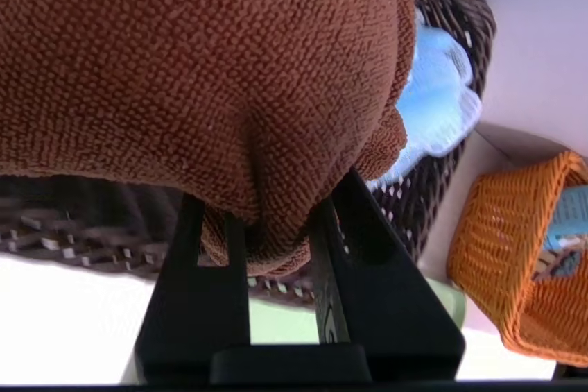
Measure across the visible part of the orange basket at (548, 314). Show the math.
True span ≈ 19.3 cm
Edges: (512, 350), (567, 152)
Span in the image = sqrt((567 - 512)^2 + (350 - 152)^2) = 205 px
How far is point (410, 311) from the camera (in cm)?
7.3
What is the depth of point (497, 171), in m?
0.520
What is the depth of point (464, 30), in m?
0.269
